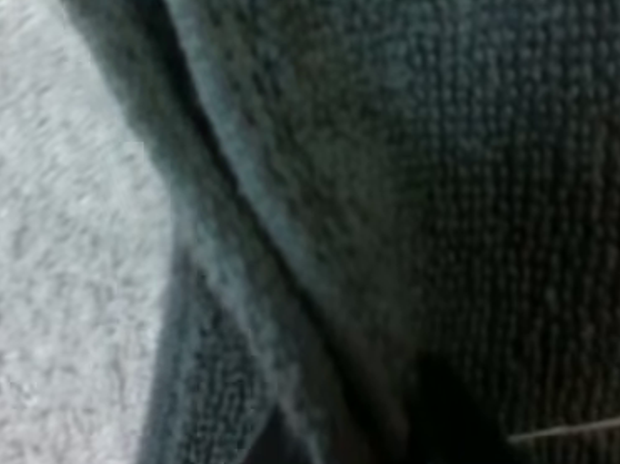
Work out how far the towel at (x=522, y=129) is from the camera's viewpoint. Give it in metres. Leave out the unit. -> 0.121
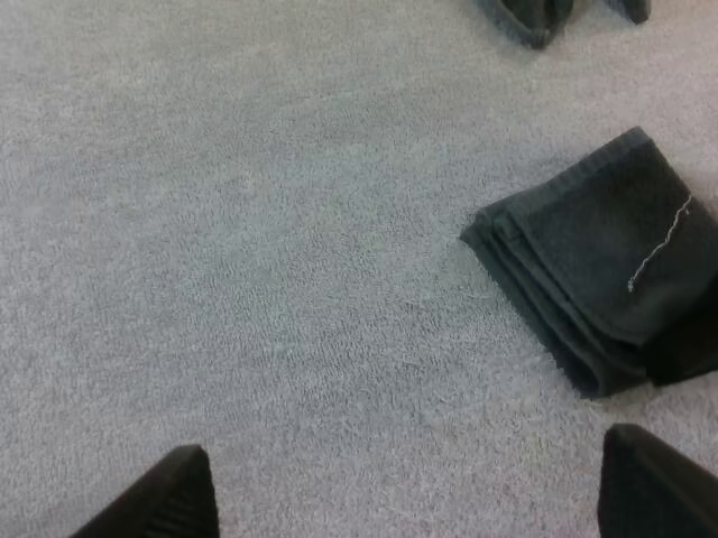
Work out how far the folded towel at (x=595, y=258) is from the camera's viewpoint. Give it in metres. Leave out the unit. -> 0.384
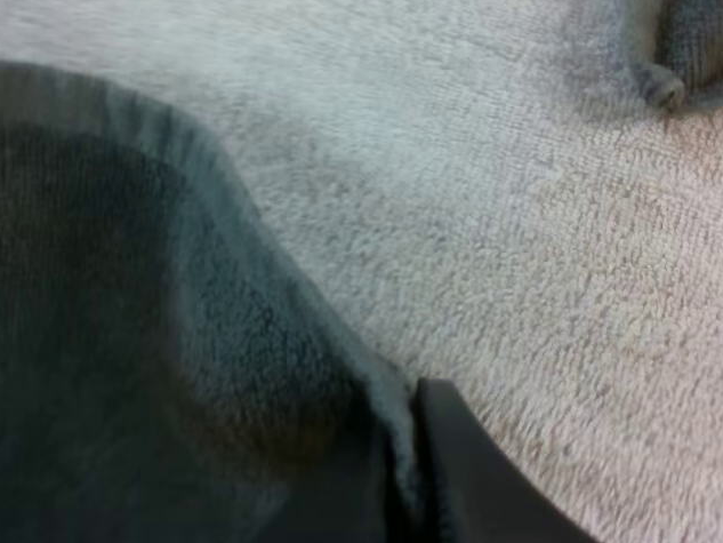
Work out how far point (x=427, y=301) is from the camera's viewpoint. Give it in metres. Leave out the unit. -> 0.209
